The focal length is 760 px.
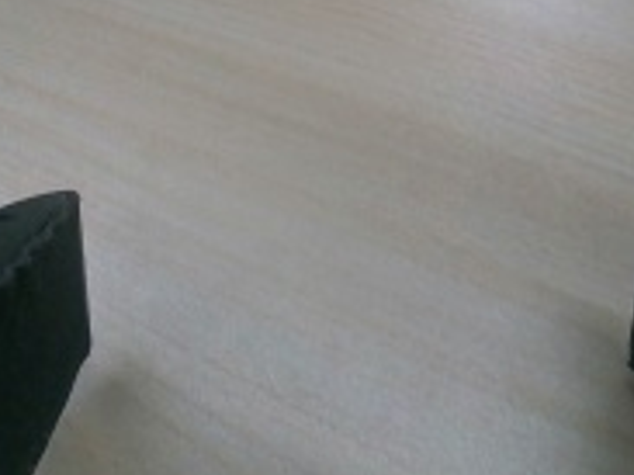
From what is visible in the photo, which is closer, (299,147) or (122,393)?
(122,393)

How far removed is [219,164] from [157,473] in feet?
0.166

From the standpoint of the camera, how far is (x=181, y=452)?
10.3cm

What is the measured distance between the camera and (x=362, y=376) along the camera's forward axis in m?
0.108

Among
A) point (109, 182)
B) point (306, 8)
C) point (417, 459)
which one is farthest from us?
point (306, 8)

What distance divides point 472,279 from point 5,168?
8.0 centimetres

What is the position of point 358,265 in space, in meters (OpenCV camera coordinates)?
(0.006, 0.004, 0.117)

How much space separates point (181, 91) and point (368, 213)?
4.2 cm

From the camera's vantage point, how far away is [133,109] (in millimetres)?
133

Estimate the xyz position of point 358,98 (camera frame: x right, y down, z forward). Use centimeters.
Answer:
(0.7, -2.5, 13.4)

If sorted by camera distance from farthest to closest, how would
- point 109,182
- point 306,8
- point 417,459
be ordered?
1. point 306,8
2. point 109,182
3. point 417,459

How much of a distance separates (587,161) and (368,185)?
0.037m

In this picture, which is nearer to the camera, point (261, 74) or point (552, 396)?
point (552, 396)

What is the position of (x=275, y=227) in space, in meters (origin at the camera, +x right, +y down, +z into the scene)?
(-0.007, -0.002, 0.121)

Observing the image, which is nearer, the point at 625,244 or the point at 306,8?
the point at 625,244

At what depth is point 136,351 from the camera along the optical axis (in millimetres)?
110

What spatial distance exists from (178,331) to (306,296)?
20 mm

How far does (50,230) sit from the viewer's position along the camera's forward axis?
0.080 metres

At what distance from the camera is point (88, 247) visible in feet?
0.386

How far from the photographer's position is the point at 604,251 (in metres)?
0.118

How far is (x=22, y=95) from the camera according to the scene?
0.135 m

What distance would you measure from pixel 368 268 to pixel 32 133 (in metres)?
0.064

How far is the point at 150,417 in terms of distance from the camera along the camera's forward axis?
0.105 metres
